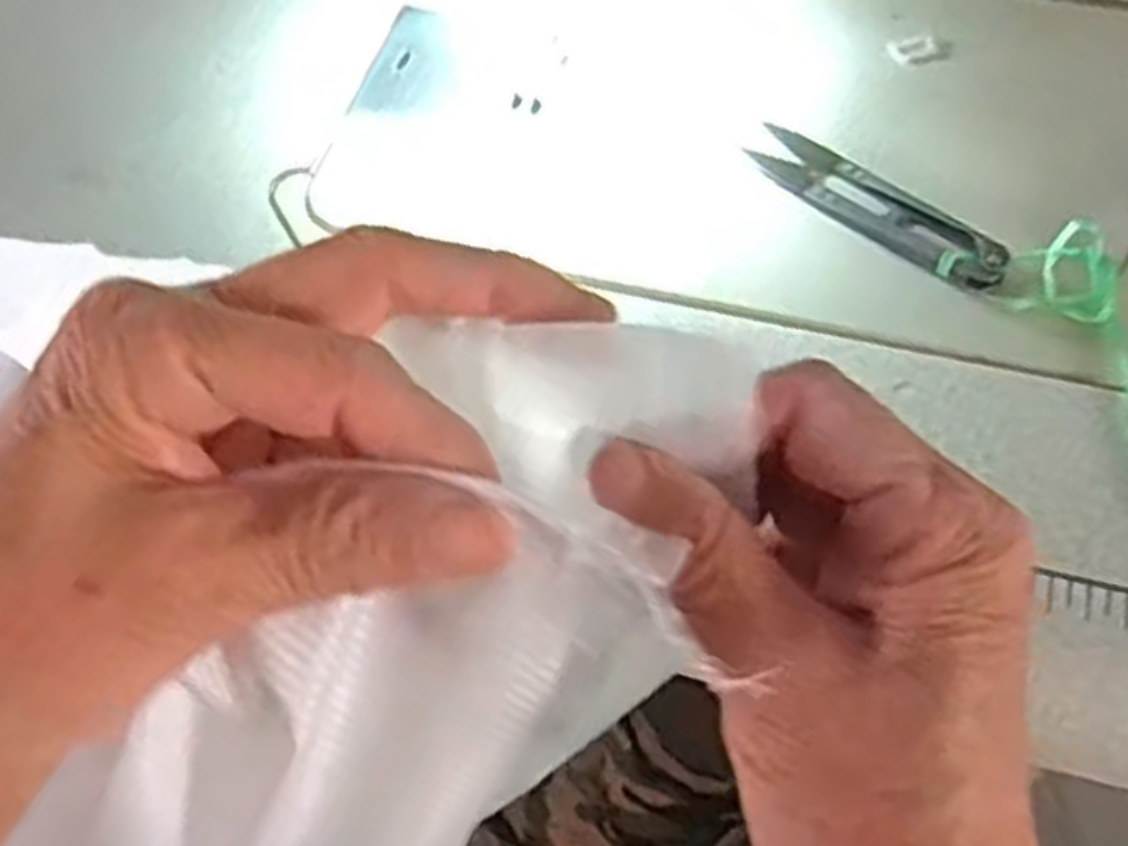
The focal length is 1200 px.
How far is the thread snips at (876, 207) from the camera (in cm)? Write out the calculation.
Edges: (745, 149), (996, 286)
Real size: about 9.5 cm
Apparent size = sqrt((996 - 745)^2 + (286 - 149)^2) = 286 px
Distance from the camera = focal length * real size / apparent size = 1200 * 9.5 / 286 = 39.9 cm
